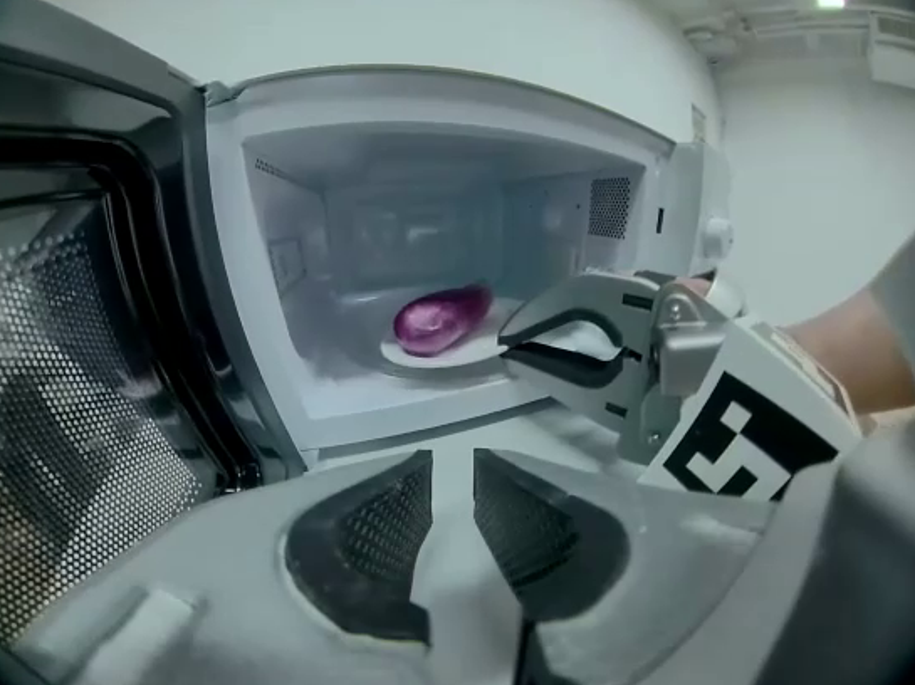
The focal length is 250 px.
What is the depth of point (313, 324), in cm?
26.0
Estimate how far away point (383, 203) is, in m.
0.354
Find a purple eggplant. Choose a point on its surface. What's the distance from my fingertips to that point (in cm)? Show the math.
Where the fingertips would meet: pixel (473, 443), depth ~ 11.0 cm
Purple eggplant: pixel (437, 319), depth ~ 19.1 cm
Forward = object depth - fingertip depth = 19.1 - 11.0 = 8.1 cm
Right of the fingertips ~ -2.2 cm
Down from the fingertips ~ -5.9 cm
Total distance = sqrt(forward**2 + right**2 + down**2) = sqrt(8.1**2 + (-2.2)**2 + (-5.9)**2) = 10.3 cm
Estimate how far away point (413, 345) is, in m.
0.189
